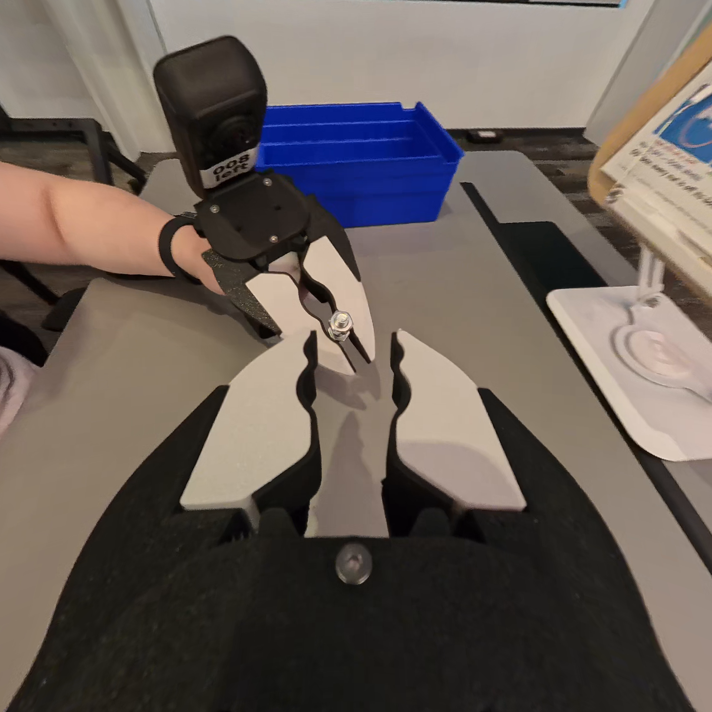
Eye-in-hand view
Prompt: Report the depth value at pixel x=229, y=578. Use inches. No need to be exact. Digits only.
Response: 2

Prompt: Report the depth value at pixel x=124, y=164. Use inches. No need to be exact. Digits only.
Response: 62

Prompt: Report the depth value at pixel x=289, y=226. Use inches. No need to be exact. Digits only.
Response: 8

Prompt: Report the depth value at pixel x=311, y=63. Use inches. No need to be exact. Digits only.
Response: 83

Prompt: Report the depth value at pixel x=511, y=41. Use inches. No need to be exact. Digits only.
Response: 85

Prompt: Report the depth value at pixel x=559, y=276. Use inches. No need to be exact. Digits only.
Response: 17

